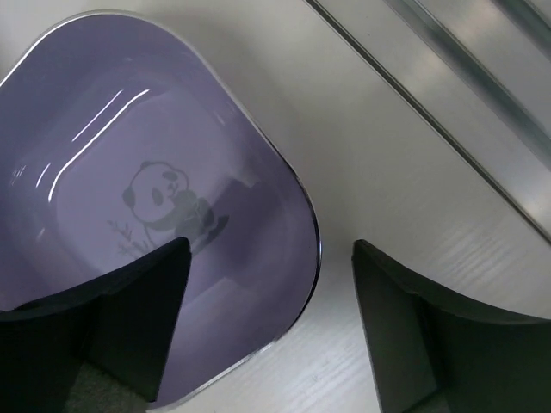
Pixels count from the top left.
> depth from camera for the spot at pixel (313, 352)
Roughly 16.6 cm
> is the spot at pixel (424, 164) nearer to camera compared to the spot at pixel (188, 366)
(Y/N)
Y
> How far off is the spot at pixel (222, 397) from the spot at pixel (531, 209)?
Roughly 17.6 cm
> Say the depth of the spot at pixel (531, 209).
Roughly 14.5 cm
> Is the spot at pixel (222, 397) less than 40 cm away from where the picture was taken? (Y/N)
Y
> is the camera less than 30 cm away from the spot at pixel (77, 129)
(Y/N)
Y
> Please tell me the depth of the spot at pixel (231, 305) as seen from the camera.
Roughly 16.8 cm
